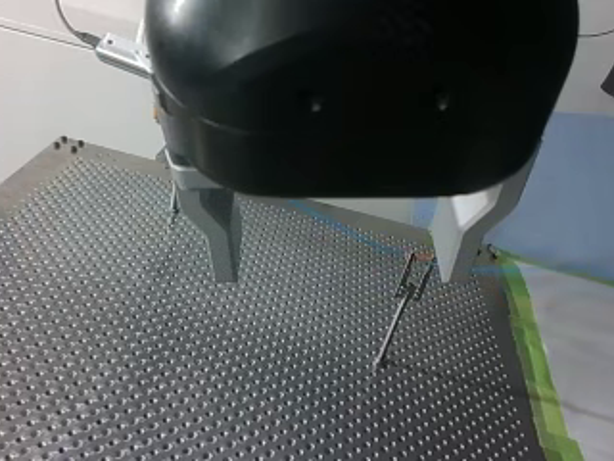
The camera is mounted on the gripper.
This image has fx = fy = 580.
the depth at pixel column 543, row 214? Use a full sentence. From where the picture was taken, pixel column 543, row 214 is about 49.7 inches away.
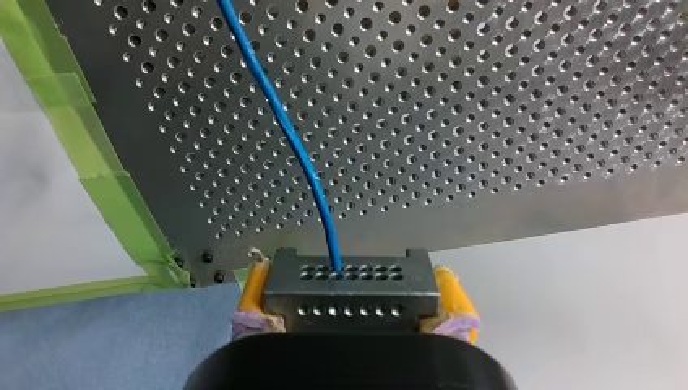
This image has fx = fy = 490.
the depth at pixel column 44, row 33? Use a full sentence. From where the picture was taken, pixel column 44, row 33 is about 12.8 inches away.
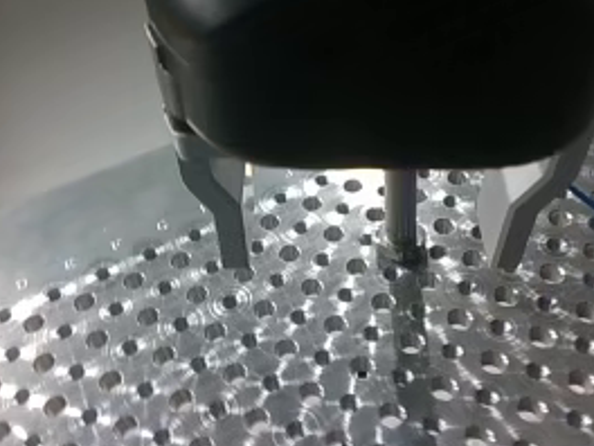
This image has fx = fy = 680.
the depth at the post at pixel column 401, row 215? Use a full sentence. From where the picture was taken, the post at pixel column 401, row 215 is about 9.6 inches away.
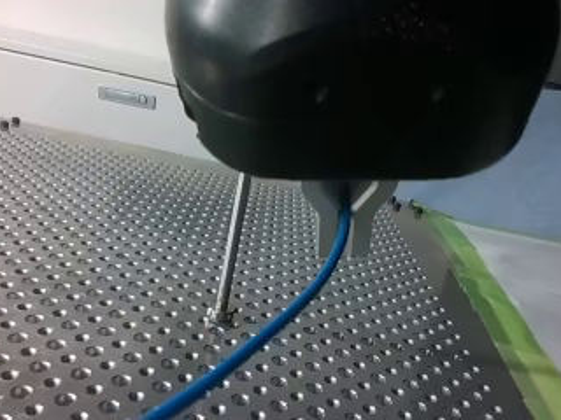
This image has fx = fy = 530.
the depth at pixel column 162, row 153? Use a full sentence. From where the picture was taken, pixel column 162, row 153 is about 27.5 inches away.
